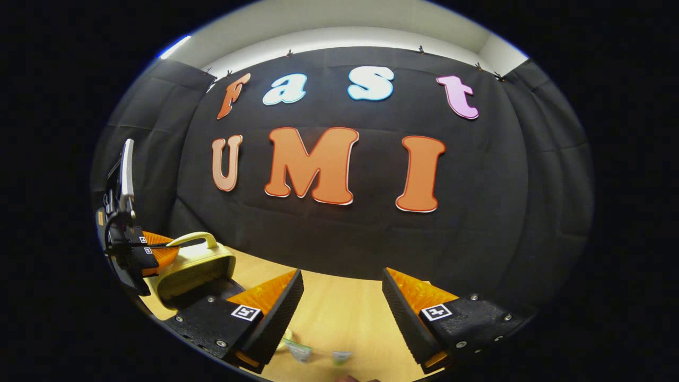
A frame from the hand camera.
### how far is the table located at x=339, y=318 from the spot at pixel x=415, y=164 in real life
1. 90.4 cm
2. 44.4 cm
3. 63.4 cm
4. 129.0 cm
3.

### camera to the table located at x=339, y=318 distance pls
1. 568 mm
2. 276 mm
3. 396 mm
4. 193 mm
3.

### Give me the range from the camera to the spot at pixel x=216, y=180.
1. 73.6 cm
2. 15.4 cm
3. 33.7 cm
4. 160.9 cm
1.

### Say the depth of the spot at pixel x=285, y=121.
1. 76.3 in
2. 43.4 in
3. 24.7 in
3.

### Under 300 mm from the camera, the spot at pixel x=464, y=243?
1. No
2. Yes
1.

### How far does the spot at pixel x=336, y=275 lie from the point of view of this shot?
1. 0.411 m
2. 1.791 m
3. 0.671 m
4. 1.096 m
3.

